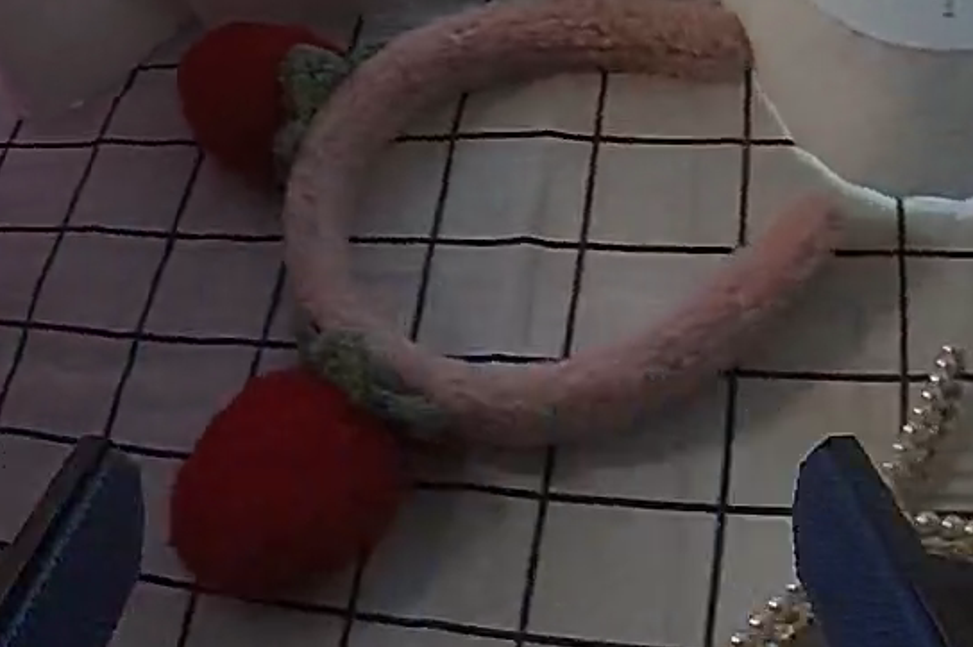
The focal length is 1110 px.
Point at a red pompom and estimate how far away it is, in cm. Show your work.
Pixel: (288, 485)
Edges: (213, 588), (353, 404)
Size in pixels = sqrt((353 - 213)^2 + (588 - 404)^2) = 231 px
Real size ≈ 6.1 cm
Distance from the camera = focal length * real size / size in pixels = 1110 * 6.1 / 231 = 29.3 cm
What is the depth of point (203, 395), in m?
0.333
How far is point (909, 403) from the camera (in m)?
0.280
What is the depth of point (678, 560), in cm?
27.2
